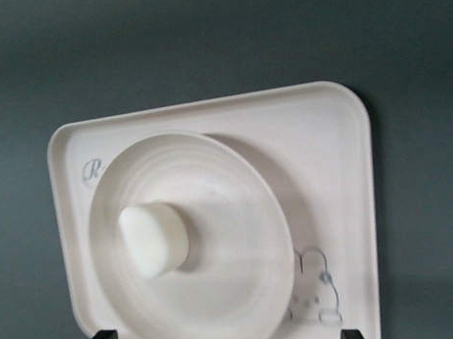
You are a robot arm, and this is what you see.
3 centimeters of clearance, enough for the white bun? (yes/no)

No

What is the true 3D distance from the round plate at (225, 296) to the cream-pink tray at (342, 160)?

About 15.2 centimeters

